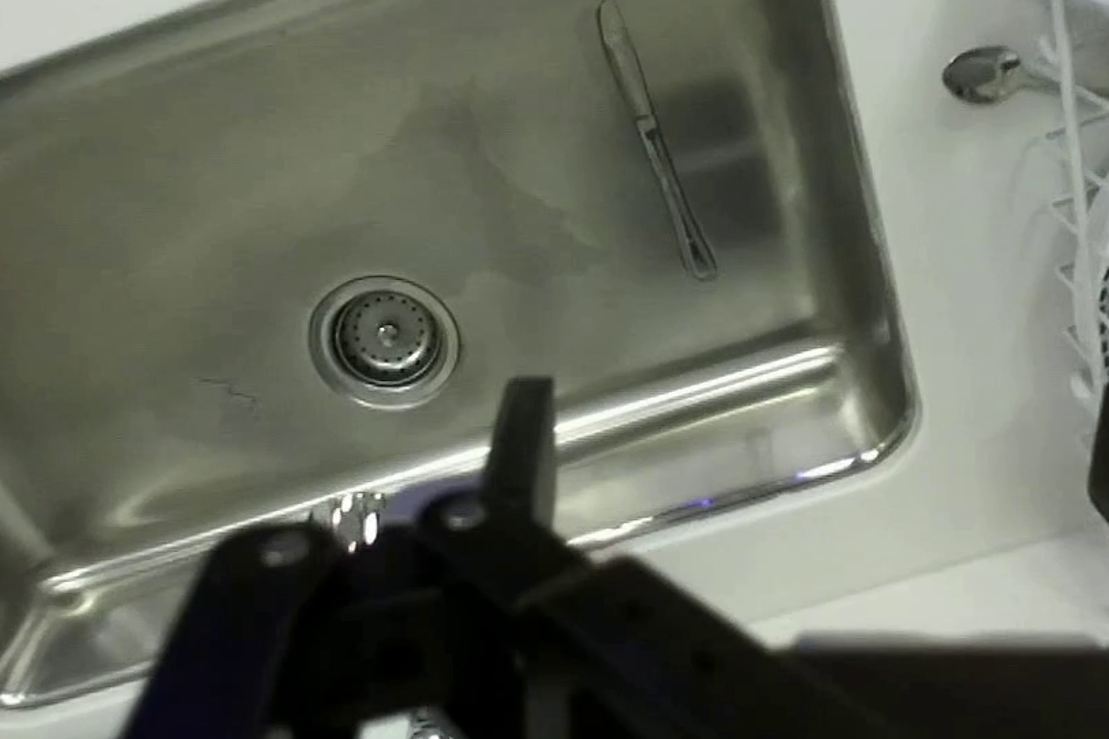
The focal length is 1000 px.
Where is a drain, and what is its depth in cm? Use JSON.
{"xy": [380, 323], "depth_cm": 77.9}
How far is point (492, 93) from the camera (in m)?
0.698
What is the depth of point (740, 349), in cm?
79.6
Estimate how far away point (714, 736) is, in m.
0.075
